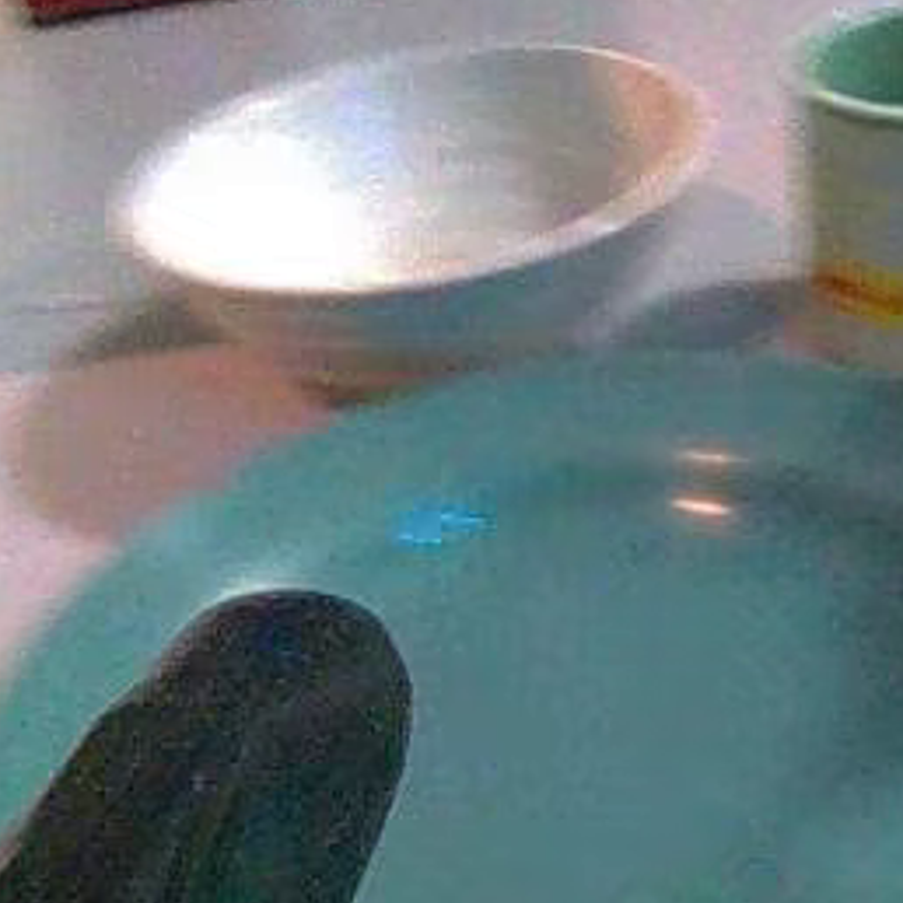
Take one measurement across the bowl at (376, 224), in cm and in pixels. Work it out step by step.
Real size ≈ 13.9 cm
Endpoints: (158, 276), (706, 146)
Size in pixels = sqrt((706 - 158)^2 + (276 - 146)^2) = 563 px
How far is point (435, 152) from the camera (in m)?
0.44
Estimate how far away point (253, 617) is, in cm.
9.3
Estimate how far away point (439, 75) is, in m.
0.43
